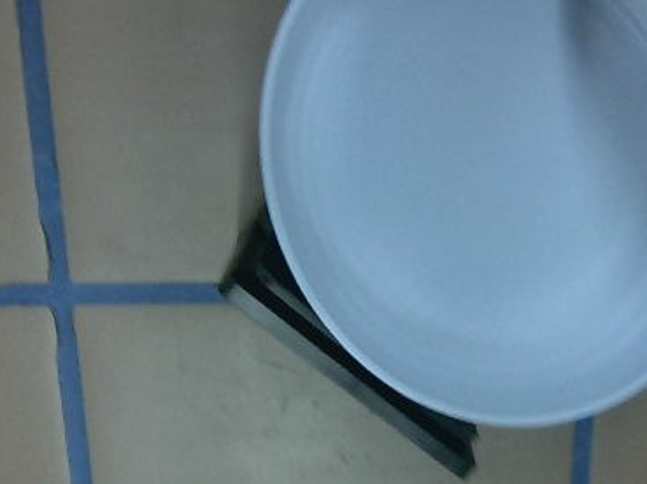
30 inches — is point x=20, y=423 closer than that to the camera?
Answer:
Yes.
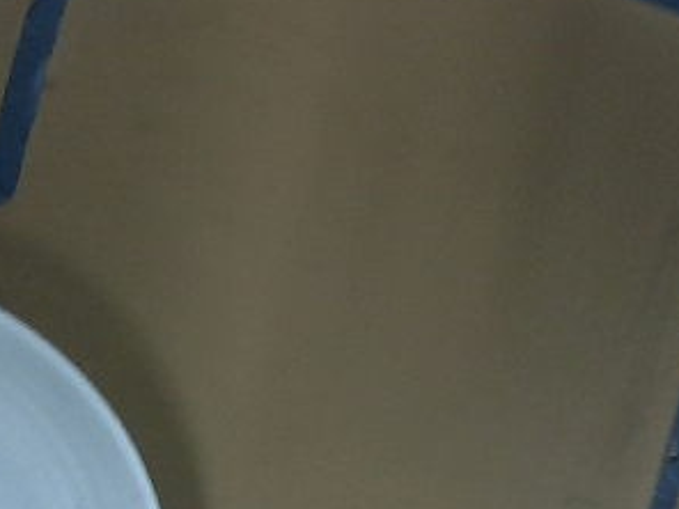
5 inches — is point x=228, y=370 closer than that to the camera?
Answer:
No.
